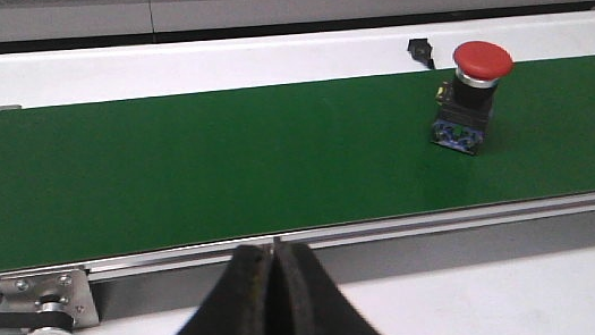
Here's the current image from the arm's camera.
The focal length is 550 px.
[INFO] the red button width, estimated (centimetres): 3.7
[INFO] the red button depth estimate (centimetres): 36.9
